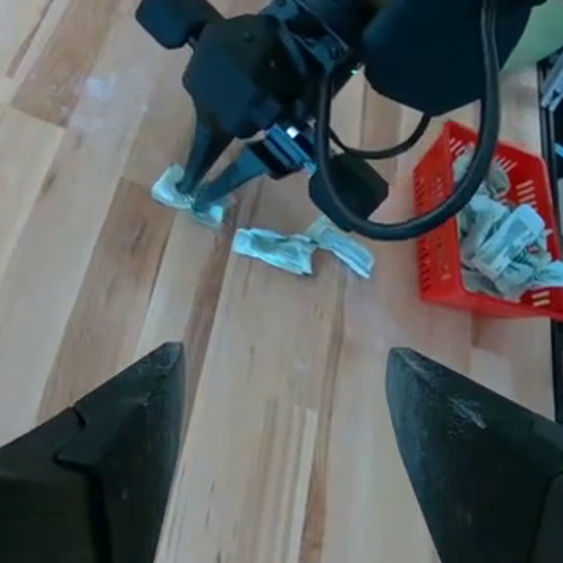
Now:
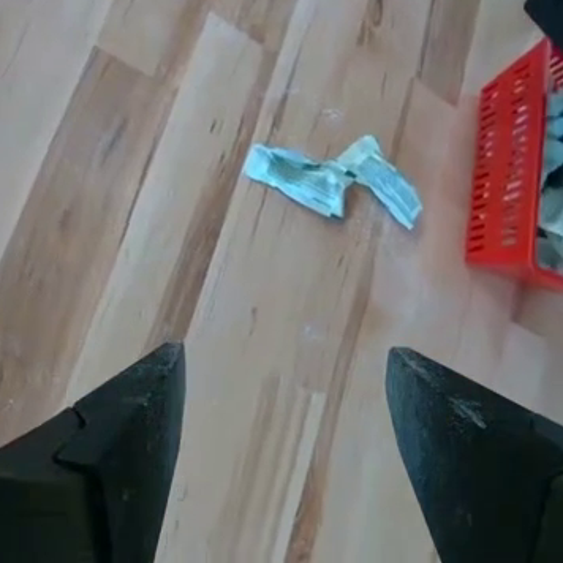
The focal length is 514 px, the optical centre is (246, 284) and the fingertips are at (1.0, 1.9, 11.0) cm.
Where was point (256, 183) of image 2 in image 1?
[243, 256]
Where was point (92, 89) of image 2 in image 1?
[121, 204]
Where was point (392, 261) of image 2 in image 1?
[358, 304]
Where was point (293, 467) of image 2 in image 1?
[298, 470]
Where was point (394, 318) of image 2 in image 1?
[367, 348]
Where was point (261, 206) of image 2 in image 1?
[249, 271]
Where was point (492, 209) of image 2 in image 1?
[432, 256]
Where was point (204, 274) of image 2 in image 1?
[211, 323]
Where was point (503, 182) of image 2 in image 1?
[437, 235]
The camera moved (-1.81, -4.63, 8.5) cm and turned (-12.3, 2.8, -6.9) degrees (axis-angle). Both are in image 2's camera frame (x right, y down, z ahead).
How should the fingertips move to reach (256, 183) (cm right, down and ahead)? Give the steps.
In image 1: (243, 256)
Lens distortion: small
With the camera's turn undone = (243, 256) rotated by (12.3, -2.8, 6.9) degrees = (228, 141)
Shift in y = 141 - 183 = -42 px
Pixels from centre = 141 - 284 = -143 px
Depth = (focal length · move down - pixels from centre · move ahead) / shift = (514 · (-4.63) - (-143) · 8.5) / (-42) = (-2379.82 - (-1215.5)) / (-42) = -1164.32 / (-42) = 27.7 cm
Right of the camera = (x - centre x) · depth / focal length = (256 - 246) · 27.7 / 514 = 0.5 cm
Down from the camera = (y - centre y) · depth / focal length = (183 - 284) · 27.7 / 514 = -5.4 cm
From the fingertips = (right, down, depth) - fingertips = (0.5, -5.4, 27.7) - (1.0, 1.9, 11.0) = (-0.5, -7.3, 16.7) cm
Would closing now pinch that exact spot? no
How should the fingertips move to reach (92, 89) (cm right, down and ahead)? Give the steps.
In image 1: (121, 204)
Lens distortion: small
With the camera's turn undone = (121, 204) rotated by (12.3, -2.8, 6.9) degrees = (104, 66)
Shift in y = 66 - 89 = -23 px
Pixels from centre = 66 - 284 = -218 px
Depth = (focal length · move down - pixels from centre · move ahead) / shift = (514 · (-4.63) - (-218) · 8.5) / (-23) = (-2379.82 - (-1853)) / (-23) = -526.82 / (-23) = 22.9 cm
Right of the camera = (x - centre x) · depth / focal length = (92 - 246) · 22.9 / 514 = -6.9 cm
Down from the camera = (y - centre y) · depth / focal length = (89 - 284) · 22.9 / 514 = -8.7 cm
From the fingertips = (right, down, depth) - fingertips = (-6.9, -8.7, 22.9) - (1.0, 1.9, 11.0) = (-7.9, -10.6, 11.9) cm
Would closing now pinch that exact spot? no
